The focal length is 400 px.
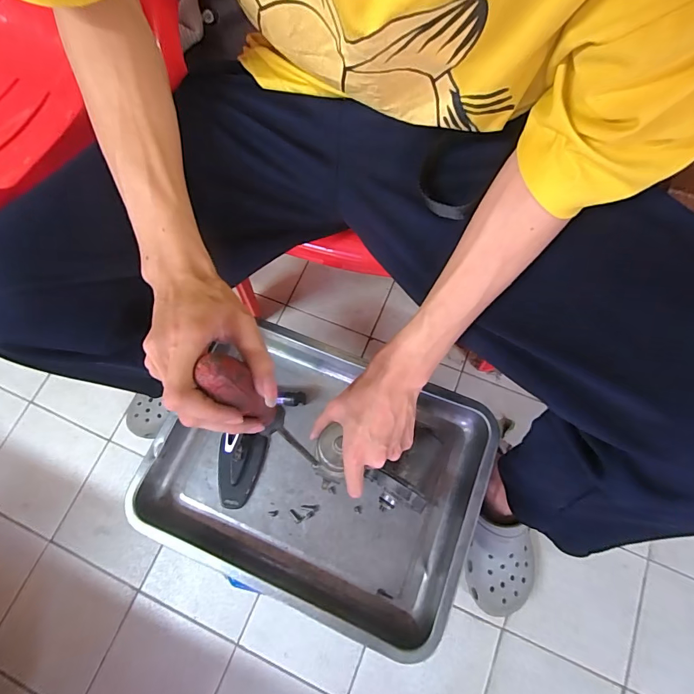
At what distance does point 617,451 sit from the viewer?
278 mm

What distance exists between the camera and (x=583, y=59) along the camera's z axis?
0.23m

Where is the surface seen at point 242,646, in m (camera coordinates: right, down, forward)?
(-0.181, 0.515, 0.682)

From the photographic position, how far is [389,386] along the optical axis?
378 millimetres

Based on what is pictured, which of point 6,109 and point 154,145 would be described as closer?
point 154,145

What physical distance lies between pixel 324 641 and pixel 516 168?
30.28 inches

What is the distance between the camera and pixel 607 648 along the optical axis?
2.186 ft

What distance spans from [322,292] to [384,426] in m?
0.56

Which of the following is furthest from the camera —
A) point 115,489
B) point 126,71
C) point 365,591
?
point 115,489

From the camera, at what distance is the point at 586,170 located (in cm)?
26.9

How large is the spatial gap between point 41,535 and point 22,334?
671mm

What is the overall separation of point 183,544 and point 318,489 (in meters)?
0.17

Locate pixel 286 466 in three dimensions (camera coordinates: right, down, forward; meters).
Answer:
(-0.079, 0.158, 0.522)

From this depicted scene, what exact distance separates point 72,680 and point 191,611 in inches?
8.55

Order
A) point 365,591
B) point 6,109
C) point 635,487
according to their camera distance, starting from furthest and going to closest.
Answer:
point 6,109 > point 365,591 > point 635,487

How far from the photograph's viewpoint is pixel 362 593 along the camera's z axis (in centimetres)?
46.6

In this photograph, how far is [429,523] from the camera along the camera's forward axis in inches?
19.29

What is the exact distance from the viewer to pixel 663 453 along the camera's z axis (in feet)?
0.83

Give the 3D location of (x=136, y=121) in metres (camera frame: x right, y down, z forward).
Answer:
(-0.164, -0.176, 0.309)

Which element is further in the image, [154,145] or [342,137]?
[342,137]

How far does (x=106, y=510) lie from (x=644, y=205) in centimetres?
93.6

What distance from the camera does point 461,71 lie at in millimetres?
276

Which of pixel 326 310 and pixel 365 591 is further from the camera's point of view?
pixel 326 310
